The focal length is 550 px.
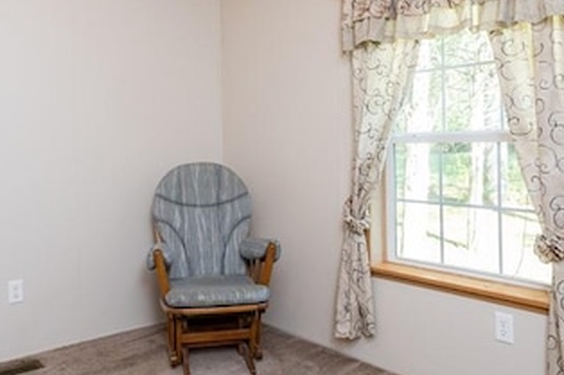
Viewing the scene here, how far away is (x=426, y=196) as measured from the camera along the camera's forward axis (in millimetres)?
2826

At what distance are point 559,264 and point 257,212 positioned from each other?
183 centimetres

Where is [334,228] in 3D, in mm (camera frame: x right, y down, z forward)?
(279, 221, 3101)

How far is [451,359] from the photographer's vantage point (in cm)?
261

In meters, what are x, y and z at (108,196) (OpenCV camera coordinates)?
(-1.05, 0.05, 3.23)

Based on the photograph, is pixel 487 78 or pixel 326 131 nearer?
pixel 487 78

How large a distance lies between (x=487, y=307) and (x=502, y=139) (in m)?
0.73

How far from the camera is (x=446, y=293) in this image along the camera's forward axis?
2.62 meters

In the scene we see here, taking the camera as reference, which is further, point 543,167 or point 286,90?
point 286,90

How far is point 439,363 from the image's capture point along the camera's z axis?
8.74 ft

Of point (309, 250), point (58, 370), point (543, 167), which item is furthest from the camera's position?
point (309, 250)

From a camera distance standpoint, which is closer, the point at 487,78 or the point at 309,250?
the point at 487,78

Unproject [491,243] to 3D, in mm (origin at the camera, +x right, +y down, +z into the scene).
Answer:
(926, 243, 2603)

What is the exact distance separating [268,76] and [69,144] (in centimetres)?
128

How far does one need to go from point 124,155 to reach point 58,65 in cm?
66

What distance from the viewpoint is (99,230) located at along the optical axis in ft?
10.5

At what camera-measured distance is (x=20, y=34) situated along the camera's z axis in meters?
2.78

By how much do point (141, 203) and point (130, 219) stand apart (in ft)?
0.40

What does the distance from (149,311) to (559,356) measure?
2244mm

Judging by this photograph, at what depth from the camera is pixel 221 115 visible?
380 centimetres

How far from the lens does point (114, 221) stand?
3256mm

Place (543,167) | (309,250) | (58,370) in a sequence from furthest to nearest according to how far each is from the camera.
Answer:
(309,250), (58,370), (543,167)

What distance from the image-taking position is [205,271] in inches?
125
